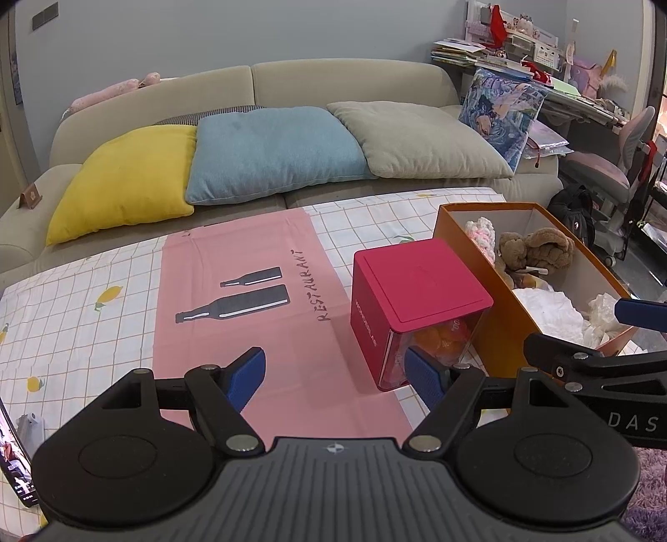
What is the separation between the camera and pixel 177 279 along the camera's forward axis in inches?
18.73

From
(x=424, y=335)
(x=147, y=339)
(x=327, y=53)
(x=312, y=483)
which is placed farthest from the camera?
(x=327, y=53)

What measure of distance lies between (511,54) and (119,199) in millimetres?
1860

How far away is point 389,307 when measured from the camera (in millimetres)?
282

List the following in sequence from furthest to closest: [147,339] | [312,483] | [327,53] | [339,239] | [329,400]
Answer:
[327,53], [339,239], [147,339], [329,400], [312,483]

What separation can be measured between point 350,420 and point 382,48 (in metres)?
1.596

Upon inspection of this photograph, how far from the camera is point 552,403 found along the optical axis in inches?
2.79

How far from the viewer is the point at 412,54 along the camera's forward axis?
126.9cm

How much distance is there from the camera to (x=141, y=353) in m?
0.366

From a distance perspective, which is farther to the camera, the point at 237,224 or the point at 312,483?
the point at 237,224

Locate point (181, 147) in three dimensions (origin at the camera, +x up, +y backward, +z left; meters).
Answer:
(0.335, -0.670, 0.391)

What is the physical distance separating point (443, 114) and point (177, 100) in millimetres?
1014

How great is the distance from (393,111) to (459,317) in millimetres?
751

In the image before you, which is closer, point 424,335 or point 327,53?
point 424,335

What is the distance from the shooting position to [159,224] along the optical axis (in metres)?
0.605

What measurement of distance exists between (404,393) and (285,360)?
14.9 centimetres

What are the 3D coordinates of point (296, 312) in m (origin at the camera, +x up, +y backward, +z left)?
(-0.045, -0.430, 0.054)

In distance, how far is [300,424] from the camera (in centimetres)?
31.1

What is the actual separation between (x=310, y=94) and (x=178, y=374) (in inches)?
46.43

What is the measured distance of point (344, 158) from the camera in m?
0.667

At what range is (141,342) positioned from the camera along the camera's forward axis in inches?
14.99

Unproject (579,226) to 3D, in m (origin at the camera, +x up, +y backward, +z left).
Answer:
(0.182, -0.814, -0.838)
